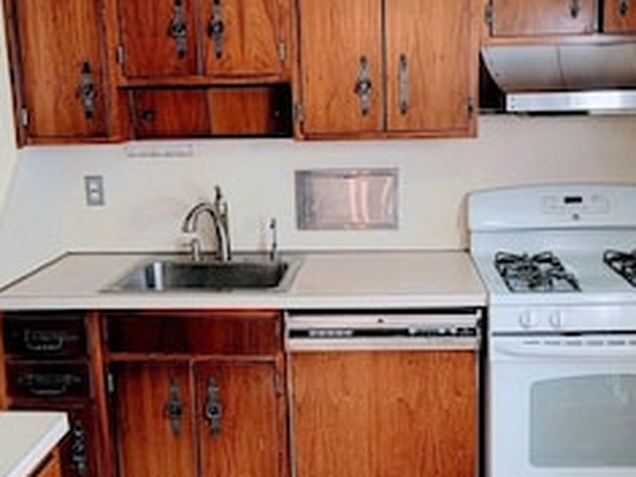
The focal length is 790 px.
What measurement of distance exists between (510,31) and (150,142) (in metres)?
1.39

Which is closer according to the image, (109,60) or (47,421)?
(47,421)

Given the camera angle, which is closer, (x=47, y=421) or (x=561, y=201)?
(x=47, y=421)

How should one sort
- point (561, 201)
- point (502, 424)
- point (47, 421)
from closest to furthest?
1. point (47, 421)
2. point (502, 424)
3. point (561, 201)

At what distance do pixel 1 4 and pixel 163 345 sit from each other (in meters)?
1.27

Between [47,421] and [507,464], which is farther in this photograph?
[507,464]

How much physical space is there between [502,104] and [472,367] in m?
0.85

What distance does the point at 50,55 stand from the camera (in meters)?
2.71

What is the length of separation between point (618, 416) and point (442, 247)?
0.91 meters

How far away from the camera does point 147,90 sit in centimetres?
287

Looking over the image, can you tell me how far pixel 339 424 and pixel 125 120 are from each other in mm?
1279

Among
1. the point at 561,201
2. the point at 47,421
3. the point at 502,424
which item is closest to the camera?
the point at 47,421

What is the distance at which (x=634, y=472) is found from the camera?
8.00 feet

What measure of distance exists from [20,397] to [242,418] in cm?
75

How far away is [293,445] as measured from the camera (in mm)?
2621

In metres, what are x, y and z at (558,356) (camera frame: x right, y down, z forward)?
(0.73, 0.36, 2.37)

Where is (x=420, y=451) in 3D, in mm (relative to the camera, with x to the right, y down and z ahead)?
(338, 690, 2576)

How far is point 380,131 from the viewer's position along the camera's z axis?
2.69m

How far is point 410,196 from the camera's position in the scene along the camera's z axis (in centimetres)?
300

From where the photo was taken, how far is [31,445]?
4.81ft

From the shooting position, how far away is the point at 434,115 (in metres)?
2.66

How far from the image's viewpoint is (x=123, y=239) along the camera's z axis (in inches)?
123

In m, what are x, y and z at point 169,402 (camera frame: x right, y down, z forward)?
(-0.49, 0.54, 2.63)
